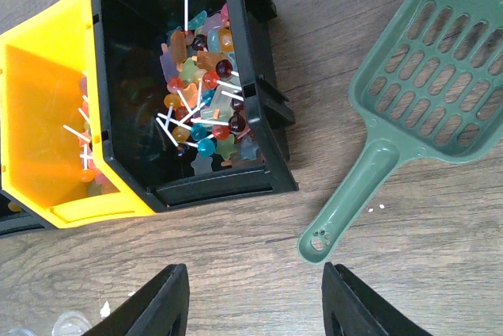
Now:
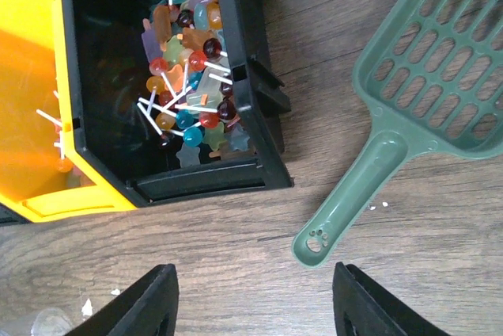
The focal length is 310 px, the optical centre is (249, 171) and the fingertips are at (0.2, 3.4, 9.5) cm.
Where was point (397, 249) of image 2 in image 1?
[394, 248]
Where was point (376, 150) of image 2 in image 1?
[372, 157]
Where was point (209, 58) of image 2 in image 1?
[221, 77]
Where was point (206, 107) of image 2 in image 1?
[218, 120]
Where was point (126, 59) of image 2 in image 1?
[146, 79]
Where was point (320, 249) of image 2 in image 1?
[323, 247]
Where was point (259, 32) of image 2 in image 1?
[266, 54]
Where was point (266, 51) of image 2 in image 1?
[272, 70]
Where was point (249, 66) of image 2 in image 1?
[258, 84]
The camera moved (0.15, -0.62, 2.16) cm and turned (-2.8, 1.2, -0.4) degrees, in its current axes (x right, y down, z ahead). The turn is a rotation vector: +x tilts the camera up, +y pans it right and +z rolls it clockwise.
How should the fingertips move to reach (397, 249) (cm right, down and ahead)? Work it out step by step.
In image 1: (394, 248)
Lens distortion: small
Corrected for the turn = (394, 248) rotated by (2.8, -1.2, 0.4) degrees = (384, 232)
Parallax in y = 232 - 249 = -17 px
Pixels from centre = 232 - 171 = 61 px
Depth = (focal length · move down - pixels from centre · move ahead) / parallax = (310 · (-0.62) - 61 · 2.16) / (-17) = (-192.2 - 131.76) / (-17) = -323.96 / (-17) = 19.1 cm
Right of the camera = (x - centre x) · depth / focal length = (397 - 249) · 19.1 / 310 = 9.1 cm
Down from the camera = (y - centre y) · depth / focal length = (249 - 171) · 19.1 / 310 = 4.8 cm
From the fingertips = (right, down, depth) - fingertips = (9.1, 4.8, 19.1) - (0.2, 3.4, 9.5) = (8.9, 1.4, 9.6) cm
Between the fingers? no
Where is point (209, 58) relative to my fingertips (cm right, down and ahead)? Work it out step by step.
In image 1: (221, 77)
Lens distortion: small
Corrected for the turn = (221, 77) rotated by (2.8, -1.2, 0.4) degrees = (215, 60)
Parallax in x = 215 - 209 = 6 px, too small to triangulate
Depth ≈ 21.9 cm
Right of the camera = (x - centre x) · depth / focal length = (209 - 249) · 21.9 / 310 = -2.8 cm
Down from the camera = (y - centre y) · depth / focal length = (58 - 171) · 21.9 / 310 = -8.0 cm
From the fingertips = (right, down, depth) - fingertips = (-2.8, -8.0, 21.9) - (0.2, 3.4, 9.5) = (-3.0, -11.4, 12.4) cm
Between the fingers? no
